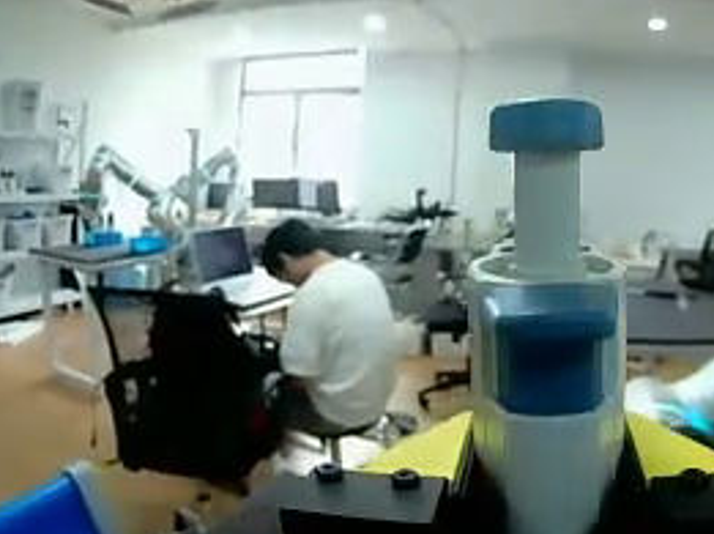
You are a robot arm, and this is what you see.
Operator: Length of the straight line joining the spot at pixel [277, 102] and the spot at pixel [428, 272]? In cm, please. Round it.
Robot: 314 centimeters.
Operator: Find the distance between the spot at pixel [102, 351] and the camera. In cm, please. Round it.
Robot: 312 centimeters.
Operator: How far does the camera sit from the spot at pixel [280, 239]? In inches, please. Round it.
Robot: 84 inches.
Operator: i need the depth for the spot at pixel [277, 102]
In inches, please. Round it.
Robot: 240 inches.
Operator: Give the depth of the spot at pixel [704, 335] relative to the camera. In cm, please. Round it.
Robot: 168 centimeters.
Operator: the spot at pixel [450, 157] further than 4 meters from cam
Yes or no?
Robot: Yes.
